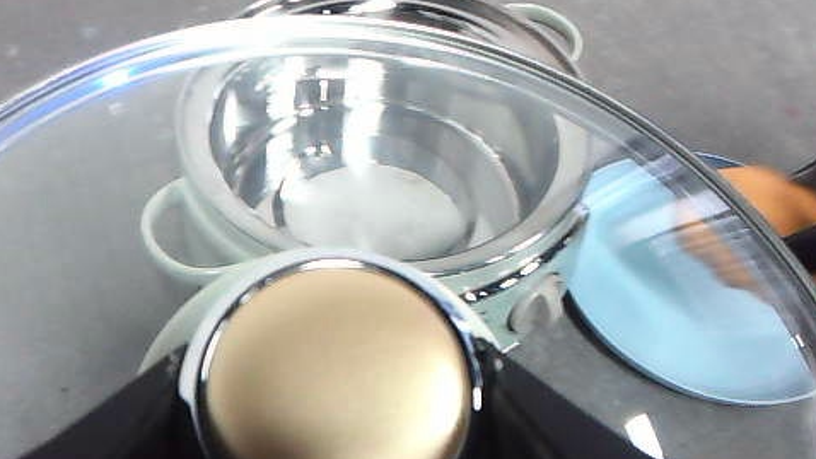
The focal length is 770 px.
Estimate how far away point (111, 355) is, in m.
0.489
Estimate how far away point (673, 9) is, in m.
0.712
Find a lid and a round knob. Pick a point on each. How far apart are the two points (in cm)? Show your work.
Lid: pixel (0, 294), depth ~ 51.5 cm
Round knob: pixel (338, 391), depth ~ 10.3 cm
Gap in the image plane ~ 22.3 cm
Depth gap = 51.5 - 10.3 = 41.2 cm
Distance = sqrt(gap in the image plane**2 + depth gap**2) = sqrt(22.3**2 + 41.2**2) = 46.8 cm
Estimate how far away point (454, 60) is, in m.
0.197
